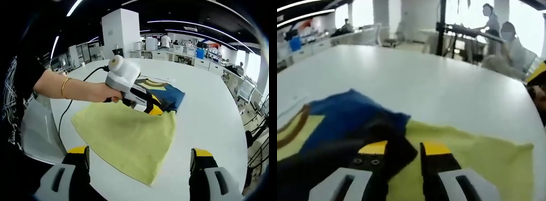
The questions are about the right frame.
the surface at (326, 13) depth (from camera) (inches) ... 129.2
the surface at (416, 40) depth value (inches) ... 160.7
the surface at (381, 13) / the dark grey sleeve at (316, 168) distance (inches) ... 174.6
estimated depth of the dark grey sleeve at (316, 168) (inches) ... 3.5
